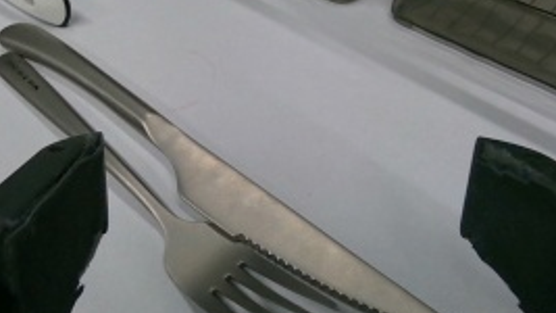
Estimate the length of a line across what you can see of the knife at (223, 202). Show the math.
Real size ≈ 2.0 cm
Opposite edges: (212, 219), (243, 175)
Size in pixels = √((243 − 212)² + (219 − 175)²) = 54 px
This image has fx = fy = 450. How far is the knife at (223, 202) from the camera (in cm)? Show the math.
Distance = focal length × real size ÷ size in pixels = 450 × 2.0 ÷ 54 = 16.7 cm
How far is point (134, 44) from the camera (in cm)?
21.9
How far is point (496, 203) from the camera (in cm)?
8.8
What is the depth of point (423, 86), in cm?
18.9
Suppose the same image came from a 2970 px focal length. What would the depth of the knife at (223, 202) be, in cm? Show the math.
Distance = focal length × real size ÷ size in pixels = 2970 × 2.0 ÷ 54 = 110.0 cm
